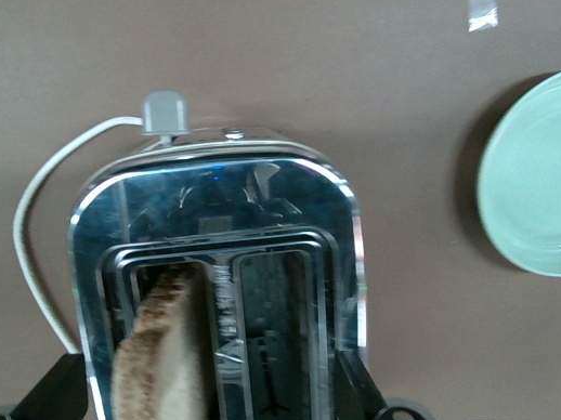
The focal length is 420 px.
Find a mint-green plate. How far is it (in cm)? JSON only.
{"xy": [531, 170], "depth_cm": 39.4}
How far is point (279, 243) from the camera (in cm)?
21.0
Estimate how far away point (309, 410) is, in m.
0.241
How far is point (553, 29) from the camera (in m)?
0.375
